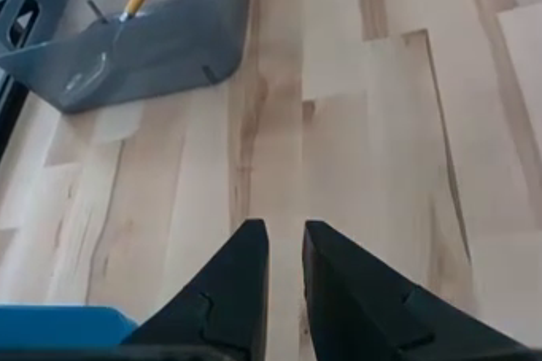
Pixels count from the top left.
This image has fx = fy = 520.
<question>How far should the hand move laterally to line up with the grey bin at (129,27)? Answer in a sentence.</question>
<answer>In the left-right direction, the grey bin at (129,27) is displaced from the claw by 0.087 m left.</answer>
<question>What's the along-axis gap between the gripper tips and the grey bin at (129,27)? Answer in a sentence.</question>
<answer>The forward offset of the grey bin at (129,27) from the gripper's fingertips along the gripper's axis is 0.271 m.</answer>
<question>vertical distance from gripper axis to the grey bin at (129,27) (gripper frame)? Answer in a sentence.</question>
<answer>Measured in the wrist cam image, the grey bin at (129,27)'s vertical distance from the end effector's aim line is 0.013 m up.</answer>
